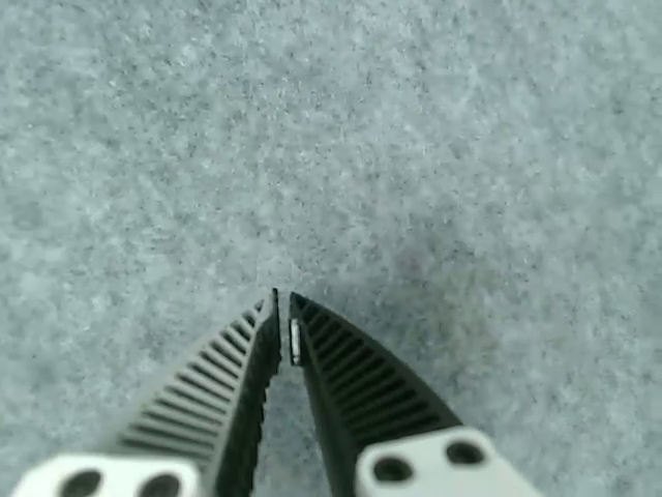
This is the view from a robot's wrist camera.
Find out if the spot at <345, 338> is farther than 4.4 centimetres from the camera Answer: yes
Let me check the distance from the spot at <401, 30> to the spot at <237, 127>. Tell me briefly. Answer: That's roughly 6.8 centimetres.
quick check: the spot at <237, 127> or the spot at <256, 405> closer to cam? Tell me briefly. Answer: The spot at <256, 405> is nearer the lens.
